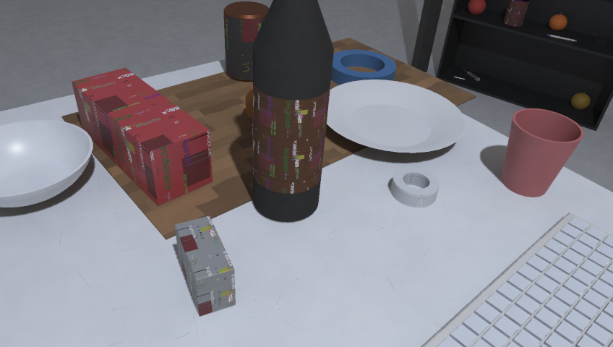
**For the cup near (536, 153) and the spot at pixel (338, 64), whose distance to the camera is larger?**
The spot at pixel (338, 64)

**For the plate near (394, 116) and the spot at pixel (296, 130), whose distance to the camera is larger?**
The plate near (394, 116)

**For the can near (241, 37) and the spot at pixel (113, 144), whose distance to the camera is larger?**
The can near (241, 37)

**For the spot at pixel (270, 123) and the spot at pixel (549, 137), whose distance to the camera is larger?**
The spot at pixel (549, 137)

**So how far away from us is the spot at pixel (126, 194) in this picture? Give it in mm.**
About 566 millimeters

